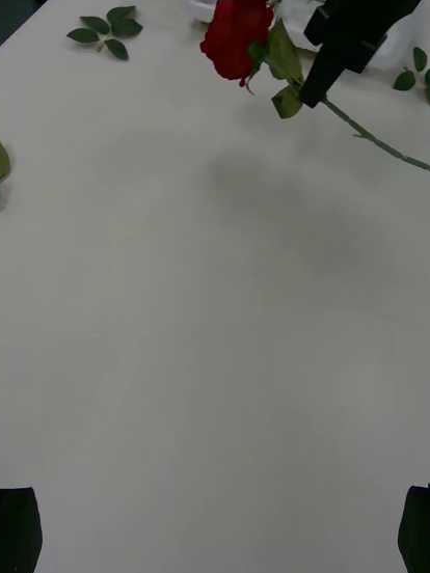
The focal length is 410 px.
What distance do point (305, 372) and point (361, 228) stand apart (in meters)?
0.202

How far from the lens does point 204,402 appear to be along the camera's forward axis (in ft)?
1.147

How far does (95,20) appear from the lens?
2.071ft

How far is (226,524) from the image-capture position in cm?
30.3

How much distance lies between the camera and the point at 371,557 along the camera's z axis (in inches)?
11.91

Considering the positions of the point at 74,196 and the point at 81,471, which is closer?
the point at 81,471

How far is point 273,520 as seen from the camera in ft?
1.012

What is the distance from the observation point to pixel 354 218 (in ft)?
1.602

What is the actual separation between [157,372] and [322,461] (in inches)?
6.30

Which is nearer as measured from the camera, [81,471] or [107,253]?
[81,471]

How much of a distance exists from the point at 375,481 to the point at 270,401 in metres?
0.108

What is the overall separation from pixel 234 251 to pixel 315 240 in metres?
0.097

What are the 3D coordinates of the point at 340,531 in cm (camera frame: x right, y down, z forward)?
(9.8, 19.3, 31.0)

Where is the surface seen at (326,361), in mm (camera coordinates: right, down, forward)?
(106, 72, 384)

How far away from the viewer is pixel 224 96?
58.2cm

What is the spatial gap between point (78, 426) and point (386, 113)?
1.969ft

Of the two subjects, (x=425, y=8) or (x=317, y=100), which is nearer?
(x=317, y=100)

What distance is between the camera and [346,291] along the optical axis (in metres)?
0.430

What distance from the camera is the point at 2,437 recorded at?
31.5 centimetres

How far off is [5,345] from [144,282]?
0.443ft

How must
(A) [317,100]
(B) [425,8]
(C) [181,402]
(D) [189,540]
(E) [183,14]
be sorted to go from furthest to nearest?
(B) [425,8] > (E) [183,14] > (A) [317,100] > (C) [181,402] > (D) [189,540]

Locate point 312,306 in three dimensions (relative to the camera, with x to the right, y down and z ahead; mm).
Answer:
(99, 21, 414)

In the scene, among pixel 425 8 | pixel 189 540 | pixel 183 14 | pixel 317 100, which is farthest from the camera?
pixel 425 8
